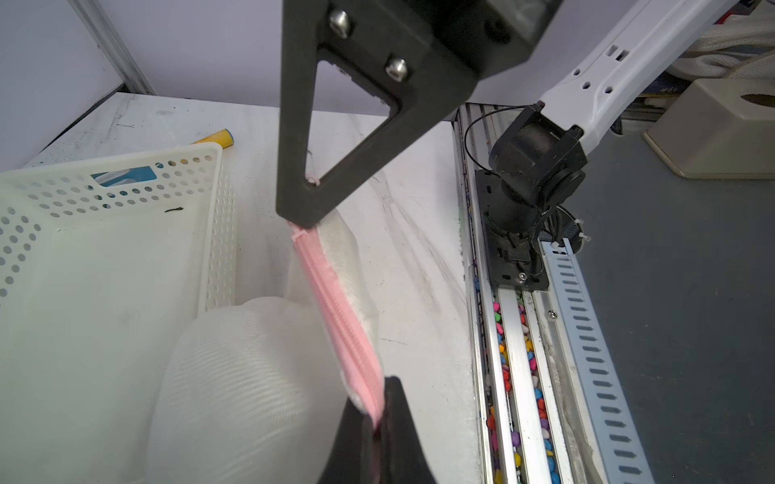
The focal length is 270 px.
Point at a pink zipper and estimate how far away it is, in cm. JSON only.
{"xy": [359, 361], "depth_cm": 8.2}
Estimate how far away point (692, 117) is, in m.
0.451
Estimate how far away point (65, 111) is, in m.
0.496
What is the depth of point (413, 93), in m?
0.091
